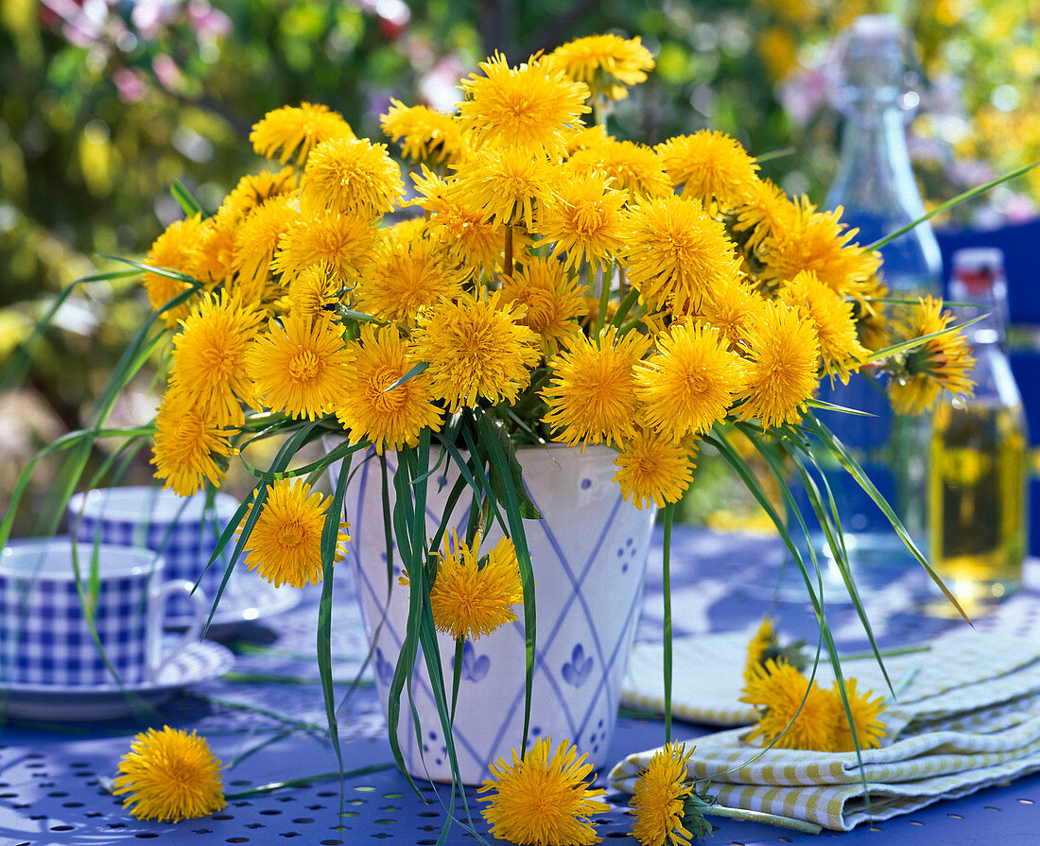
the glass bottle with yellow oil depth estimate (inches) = 34.6
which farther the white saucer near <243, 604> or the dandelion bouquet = white saucer
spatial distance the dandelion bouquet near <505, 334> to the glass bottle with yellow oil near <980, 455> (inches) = 16.1
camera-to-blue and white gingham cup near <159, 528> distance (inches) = 33.8
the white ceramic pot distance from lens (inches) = 24.7
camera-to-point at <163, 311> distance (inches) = 25.3
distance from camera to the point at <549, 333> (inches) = 23.4
